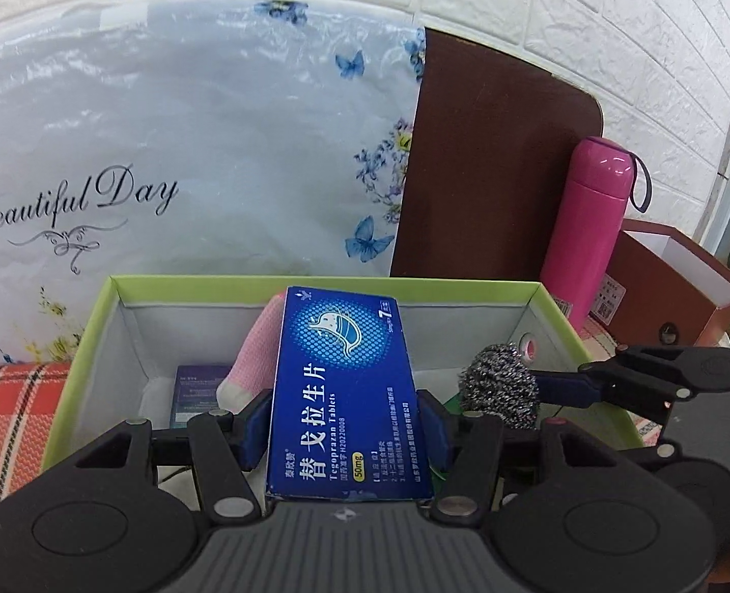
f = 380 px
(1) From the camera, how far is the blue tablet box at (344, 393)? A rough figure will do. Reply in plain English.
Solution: Along the camera's viewing axis, the blue tablet box at (344, 393) is 132 mm out.
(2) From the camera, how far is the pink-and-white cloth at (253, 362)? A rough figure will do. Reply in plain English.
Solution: Along the camera's viewing axis, the pink-and-white cloth at (253, 362) is 187 mm out.
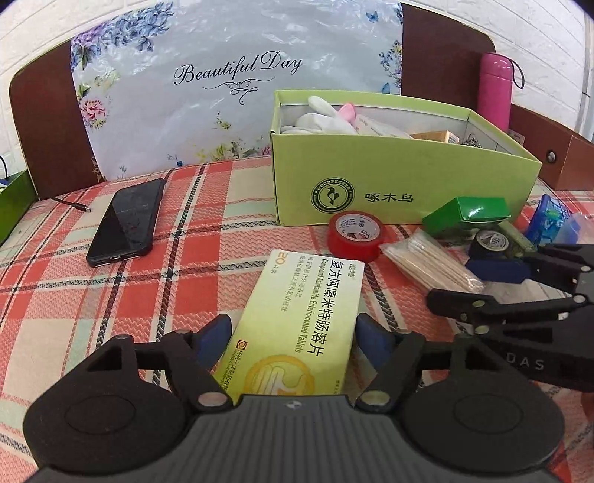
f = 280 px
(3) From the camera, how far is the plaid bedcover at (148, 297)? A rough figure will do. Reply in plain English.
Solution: Along the camera's viewing axis, the plaid bedcover at (148, 297) is 189 mm out.
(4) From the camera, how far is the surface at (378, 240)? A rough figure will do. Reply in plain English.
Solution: Along the camera's viewing axis, the surface at (378, 240) is 204 mm out.
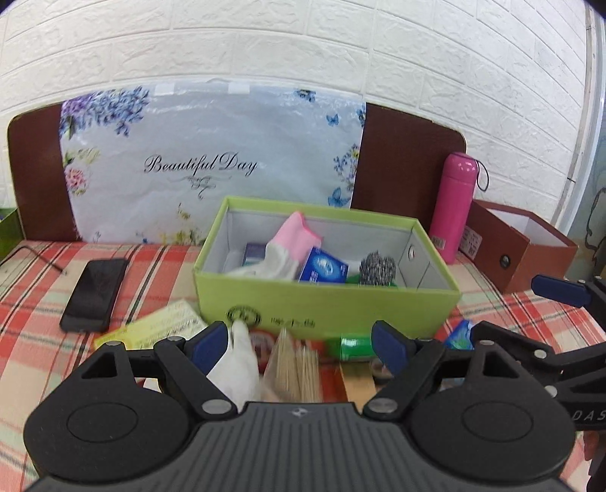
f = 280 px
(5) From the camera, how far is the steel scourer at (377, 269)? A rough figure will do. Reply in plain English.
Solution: Along the camera's viewing axis, the steel scourer at (377, 269) is 336 mm out.
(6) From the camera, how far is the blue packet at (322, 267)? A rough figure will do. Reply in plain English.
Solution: Along the camera's viewing axis, the blue packet at (322, 267) is 351 mm out.
